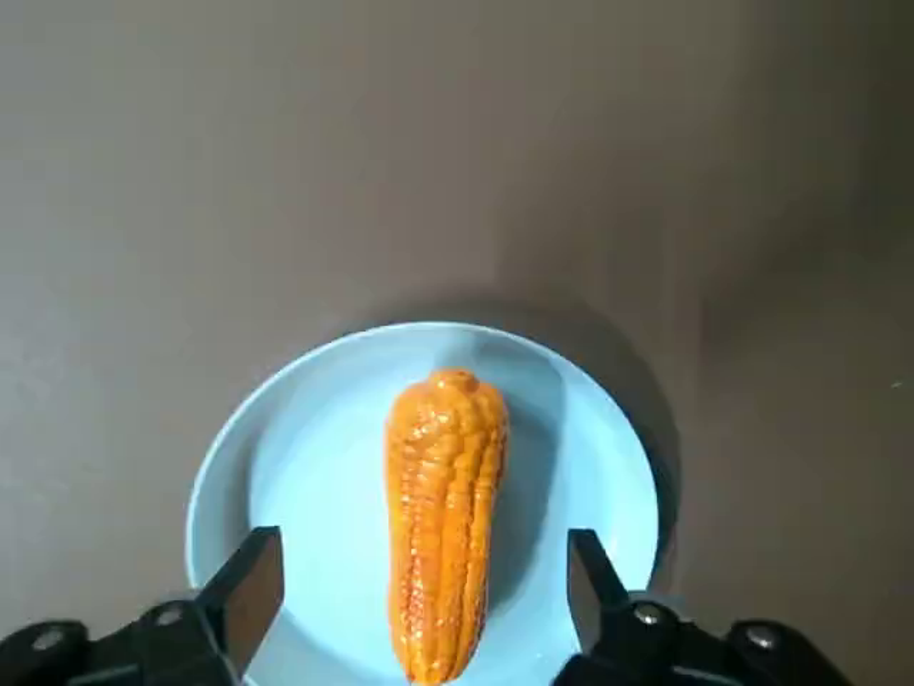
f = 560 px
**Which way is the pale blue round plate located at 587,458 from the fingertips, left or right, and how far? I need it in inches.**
That's 2.4 inches to the right.

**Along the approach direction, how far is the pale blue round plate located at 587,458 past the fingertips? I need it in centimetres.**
7.3 centimetres ahead.

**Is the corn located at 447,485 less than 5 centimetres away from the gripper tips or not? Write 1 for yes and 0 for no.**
1

